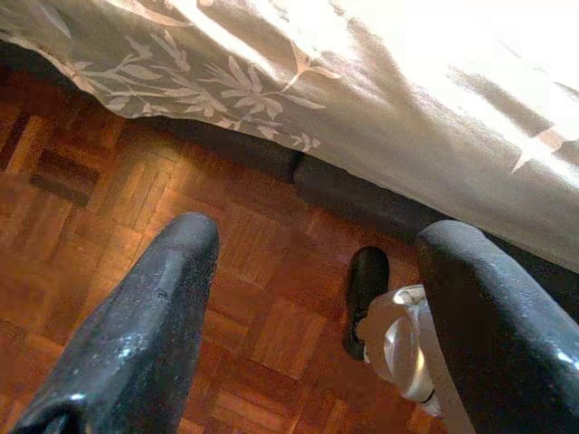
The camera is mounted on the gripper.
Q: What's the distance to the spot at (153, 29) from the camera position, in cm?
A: 29.2
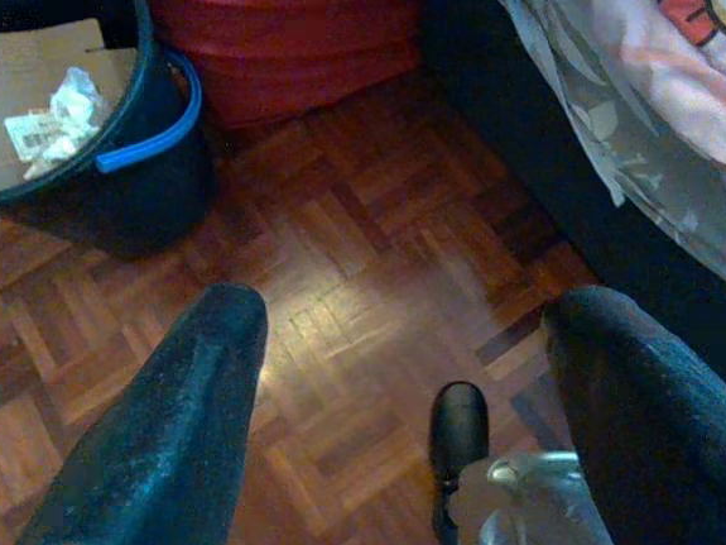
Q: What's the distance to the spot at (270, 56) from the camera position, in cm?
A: 63.2
